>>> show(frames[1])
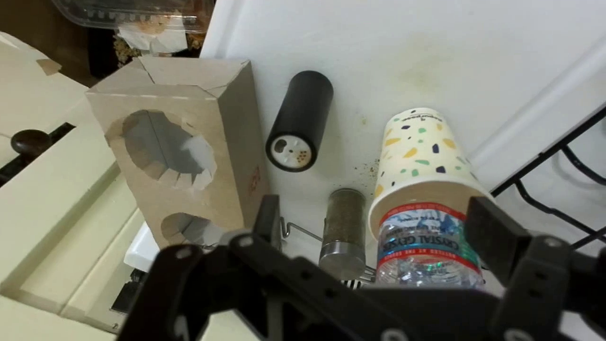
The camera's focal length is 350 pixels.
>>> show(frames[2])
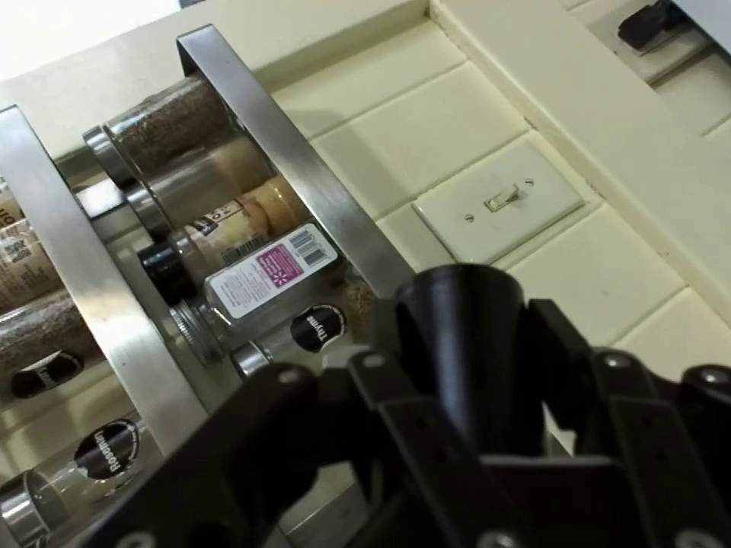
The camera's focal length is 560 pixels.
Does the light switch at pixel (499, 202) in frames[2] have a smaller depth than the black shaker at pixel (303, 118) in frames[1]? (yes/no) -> No.
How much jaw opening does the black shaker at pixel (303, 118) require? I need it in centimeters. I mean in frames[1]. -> Around 3.6 centimeters.
